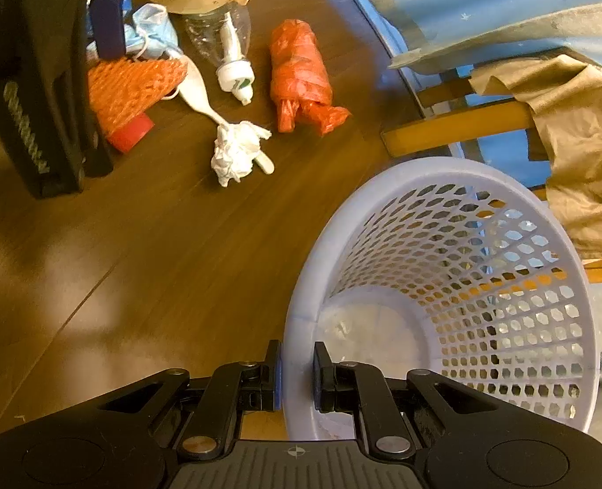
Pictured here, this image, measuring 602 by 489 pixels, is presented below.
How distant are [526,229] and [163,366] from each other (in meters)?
0.278

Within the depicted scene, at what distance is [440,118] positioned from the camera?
1.587 ft

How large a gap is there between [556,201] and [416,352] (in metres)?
0.405

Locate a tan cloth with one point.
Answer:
(578, 141)

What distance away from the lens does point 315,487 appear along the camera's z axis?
43 mm

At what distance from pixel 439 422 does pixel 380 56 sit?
0.778m

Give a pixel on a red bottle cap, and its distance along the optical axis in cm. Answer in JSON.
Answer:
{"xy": [131, 133], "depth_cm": 20.0}

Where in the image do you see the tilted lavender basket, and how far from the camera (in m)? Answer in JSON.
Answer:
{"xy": [451, 275], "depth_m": 0.247}

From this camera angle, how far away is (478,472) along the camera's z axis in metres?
0.042

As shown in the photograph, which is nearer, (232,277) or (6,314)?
(6,314)

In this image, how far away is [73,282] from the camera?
0.177 m

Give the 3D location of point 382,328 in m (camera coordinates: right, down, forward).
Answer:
(0.068, 0.068, 0.264)

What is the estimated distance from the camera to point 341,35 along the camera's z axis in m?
0.540

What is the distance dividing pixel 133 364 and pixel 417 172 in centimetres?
21.3

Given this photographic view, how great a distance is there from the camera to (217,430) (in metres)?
0.057

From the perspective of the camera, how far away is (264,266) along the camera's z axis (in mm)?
304

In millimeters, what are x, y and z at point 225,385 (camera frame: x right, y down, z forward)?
(-19, 36, 79)

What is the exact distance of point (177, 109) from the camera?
0.257m

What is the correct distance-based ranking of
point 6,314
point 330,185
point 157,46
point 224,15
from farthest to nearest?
point 330,185
point 224,15
point 157,46
point 6,314

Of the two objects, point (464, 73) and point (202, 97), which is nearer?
point (202, 97)
